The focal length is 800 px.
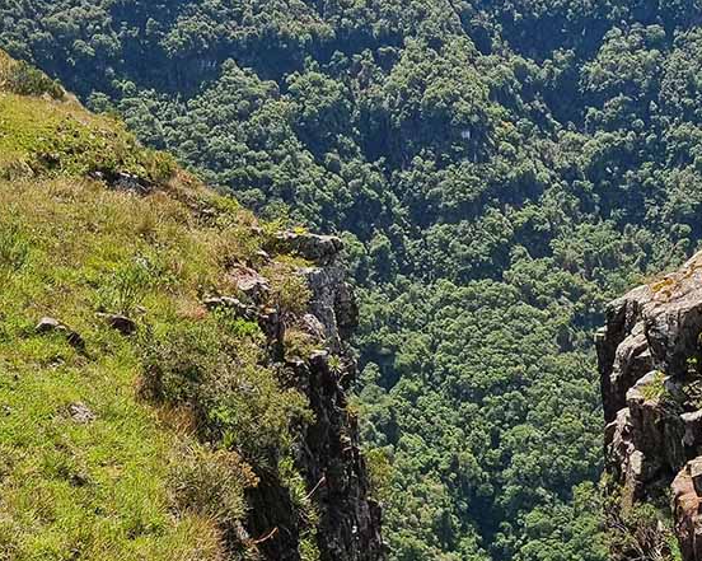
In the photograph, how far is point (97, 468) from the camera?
25.6ft

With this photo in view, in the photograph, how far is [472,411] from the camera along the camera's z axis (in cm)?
7164

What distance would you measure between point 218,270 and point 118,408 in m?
4.67

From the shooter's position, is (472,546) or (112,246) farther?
(472,546)

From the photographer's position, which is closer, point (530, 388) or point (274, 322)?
point (274, 322)

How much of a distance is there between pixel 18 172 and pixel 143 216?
2601 millimetres

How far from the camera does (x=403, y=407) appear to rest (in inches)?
2772

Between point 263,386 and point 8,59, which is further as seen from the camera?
point 8,59

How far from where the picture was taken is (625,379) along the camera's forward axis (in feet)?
39.7

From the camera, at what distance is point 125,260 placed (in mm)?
12400

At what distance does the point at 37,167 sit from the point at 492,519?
53.9 meters

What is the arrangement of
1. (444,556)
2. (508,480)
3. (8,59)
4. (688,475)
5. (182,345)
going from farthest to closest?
(508,480) → (444,556) → (8,59) → (182,345) → (688,475)

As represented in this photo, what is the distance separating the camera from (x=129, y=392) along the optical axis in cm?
935

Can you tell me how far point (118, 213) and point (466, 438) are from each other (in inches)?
2284

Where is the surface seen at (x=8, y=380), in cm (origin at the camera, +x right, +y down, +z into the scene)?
(-343, 104, 869)

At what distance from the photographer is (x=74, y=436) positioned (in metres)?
8.17

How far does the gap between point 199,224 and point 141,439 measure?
7079 millimetres

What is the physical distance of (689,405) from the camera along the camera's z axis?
9.43 meters

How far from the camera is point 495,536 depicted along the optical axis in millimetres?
60035

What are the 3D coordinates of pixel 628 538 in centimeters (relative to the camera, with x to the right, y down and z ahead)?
(336, 314, 927)

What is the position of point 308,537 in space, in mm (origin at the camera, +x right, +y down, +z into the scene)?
(-541, 3399, 10645)

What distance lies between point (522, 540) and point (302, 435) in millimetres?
50873

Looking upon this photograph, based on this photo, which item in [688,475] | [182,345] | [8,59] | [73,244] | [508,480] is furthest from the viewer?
[508,480]
